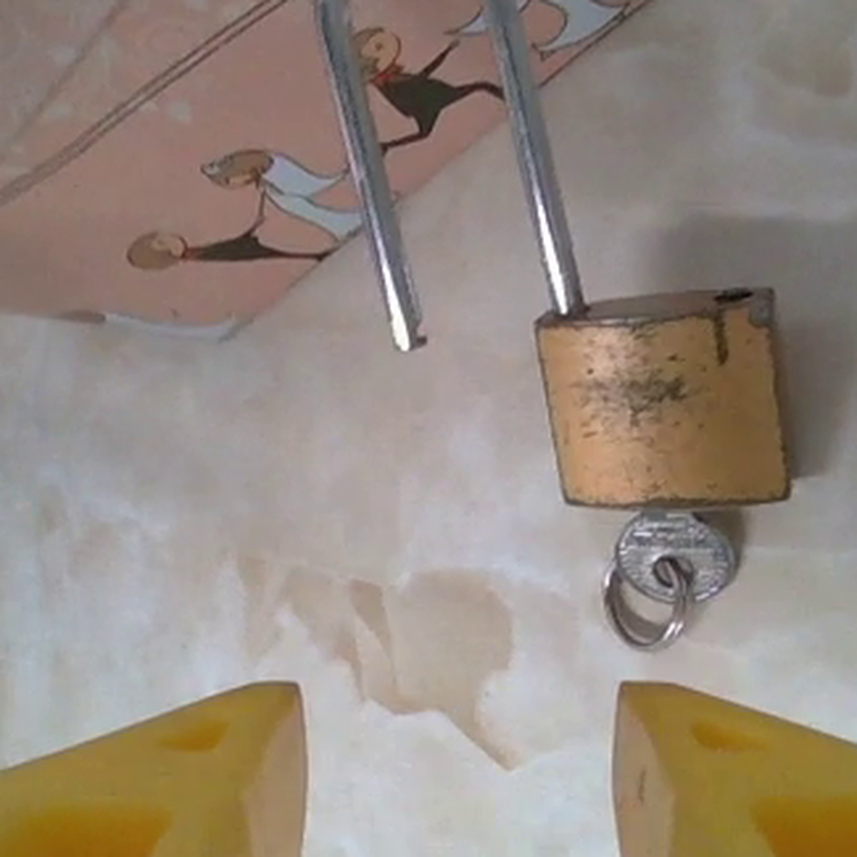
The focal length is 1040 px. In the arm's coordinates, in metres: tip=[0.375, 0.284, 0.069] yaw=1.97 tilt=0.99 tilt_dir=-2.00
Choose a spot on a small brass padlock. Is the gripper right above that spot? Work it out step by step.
Small brass padlock: pixel (665, 407)
Spot straight below the gripper: (776, 684)
Error right in the image ≈ -0.002 m
Error up in the image ≈ 0.034 m
Image right, in the arm's axes = (cos(yaw), sin(yaw)) = (cos(1.97), sin(1.97)) = (-0.389, 0.921)
Image up, in the arm's axes = (-sin(yaw), cos(yaw)) = (-0.921, -0.389)
Move = error right * image right + error up * image up = -0.002 * (-0.389, 0.921) + 0.034 * (-0.921, -0.389) = (-0.031, -0.015) m
Target = tip + move = (0.375, 0.284) + (-0.031, -0.015) = (0.344, 0.269) m
Length of the move = sqrt((-0.031)^2 + (-0.015)^2) = 0.034 m
Lined up (within 0.02 m)? 0.034 >= 0.02, so no
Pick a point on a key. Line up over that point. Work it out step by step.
Key: pixel (671, 555)
Spot straight below the gripper: (776, 684)
Error right in the image ≈ -0.014 m
Error up in the image ≈ 0.017 m
Image right, in the arm's axes = (cos(yaw), sin(yaw)) = (cos(1.97), sin(1.97)) = (-0.389, 0.921)
Image up, in the arm's axes = (-sin(yaw), cos(yaw)) = (-0.921, -0.389)
Move = error right * image right + error up * image up = -0.014 * (-0.389, 0.921) + 0.017 * (-0.921, -0.389) = (-0.010, -0.020) m
Target = tip + move = (0.375, 0.284) + (-0.010, -0.020) = (0.365, 0.264) m
Length of the move = sqrt((-0.010)^2 + (-0.020)^2) = 0.022 m
Lined up to begin with (within 0.02 m)? 0.022 >= 0.02, so no
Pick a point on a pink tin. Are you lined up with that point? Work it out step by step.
Pink tin: pixel (141, 46)
Spot straight below the gripper: (776, 684)
Error right in the image ≈ -0.048 m
Error up in the image ≈ 0.083 m
Image right, in the arm's axes = (cos(yaw), sin(yaw)) = (cos(1.97), sin(1.97)) = (-0.389, 0.921)
Image up, in the arm's axes = (-sin(yaw), cos(yaw)) = (-0.921, -0.389)
Move = error right * image right + error up * image up = -0.048 * (-0.389, 0.921) + 0.083 * (-0.921, -0.389) = (-0.058, -0.076) m
Target = tip + move = (0.375, 0.284) + (-0.058, -0.076) = (0.317, 0.208) m
Length of the move = sqrt((-0.058)^2 + (-0.076)^2) = 0.096 m
Lined up (within 0.02 m)? 0.096 >= 0.02, so no
